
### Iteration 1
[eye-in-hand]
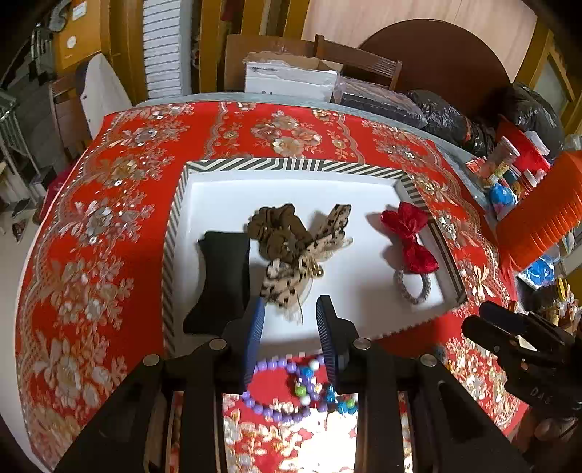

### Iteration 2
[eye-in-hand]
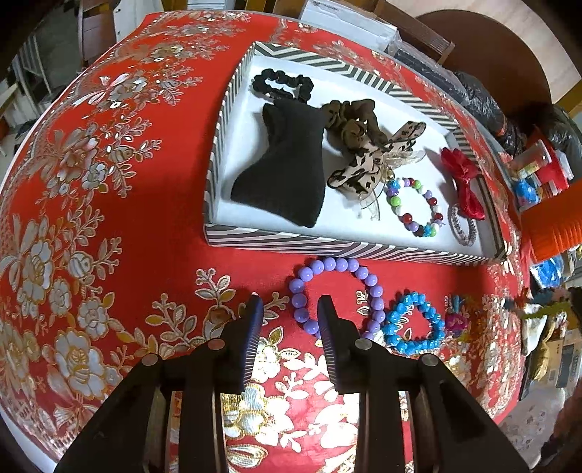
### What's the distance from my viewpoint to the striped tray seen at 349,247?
13 centimeters

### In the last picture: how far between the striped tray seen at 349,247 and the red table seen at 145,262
13 centimeters

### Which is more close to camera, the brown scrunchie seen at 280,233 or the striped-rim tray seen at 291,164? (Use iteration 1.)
The brown scrunchie

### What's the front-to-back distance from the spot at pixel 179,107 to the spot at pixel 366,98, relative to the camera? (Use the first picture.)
15 centimeters

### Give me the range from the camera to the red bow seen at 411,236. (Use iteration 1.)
26 centimeters

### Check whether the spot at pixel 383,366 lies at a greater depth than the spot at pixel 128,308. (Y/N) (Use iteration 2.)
N

